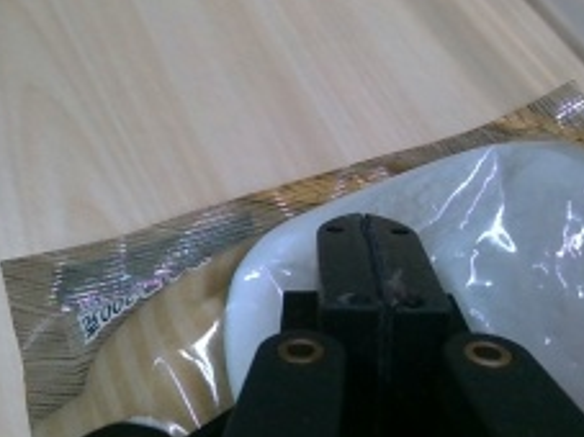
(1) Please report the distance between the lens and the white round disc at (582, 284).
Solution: 10.8 centimeters.
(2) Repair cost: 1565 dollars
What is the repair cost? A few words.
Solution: 1565 dollars
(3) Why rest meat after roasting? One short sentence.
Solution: Resting helps the meat keep its juices when it is cut.
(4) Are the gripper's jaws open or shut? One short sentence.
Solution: The gripper's jaws are shut.
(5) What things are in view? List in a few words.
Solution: black gripper, clear plastic packet, white rounded item, pale wood-grain surface
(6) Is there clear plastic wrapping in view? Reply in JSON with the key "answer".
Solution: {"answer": "yes"}
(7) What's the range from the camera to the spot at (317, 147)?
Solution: It's about 15.3 centimeters away.
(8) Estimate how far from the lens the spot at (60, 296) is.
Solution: It's 14.1 centimeters away.
